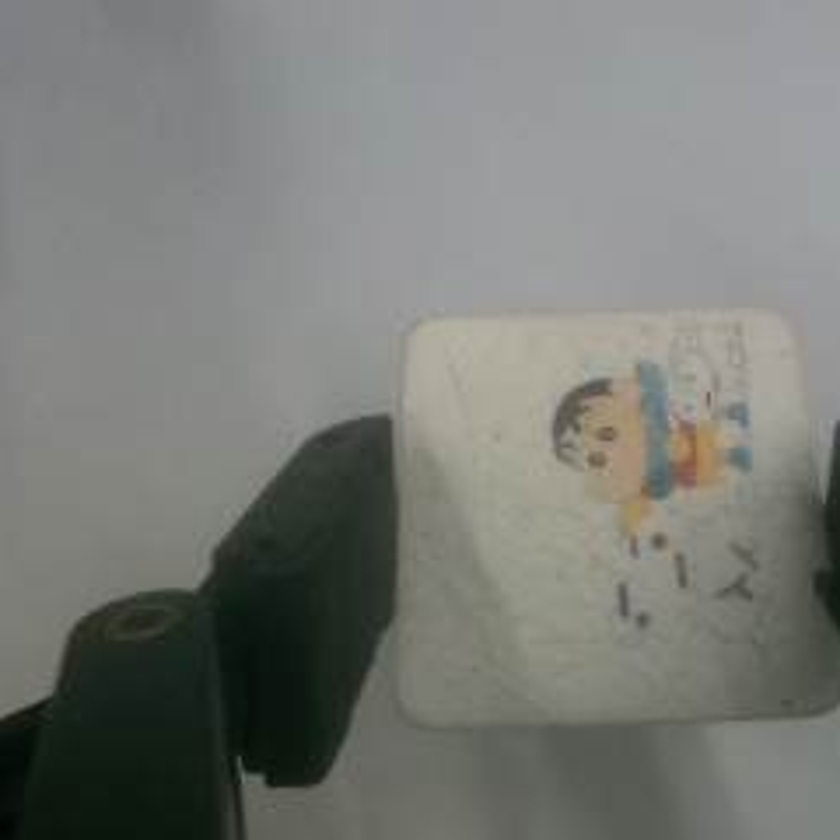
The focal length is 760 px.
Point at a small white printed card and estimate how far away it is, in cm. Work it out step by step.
Pixel: (610, 540)
Edges: (400, 526), (820, 510)
Apparent size = sqrt((820 - 400)**2 + (526 - 510)**2) = 420 px
Real size ~ 5.0 cm
Distance from the camera = focal length * real size / apparent size = 760 * 5.0 / 420 = 9.0 cm
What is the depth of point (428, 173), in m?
0.18
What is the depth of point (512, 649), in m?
0.08
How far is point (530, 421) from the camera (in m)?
0.09
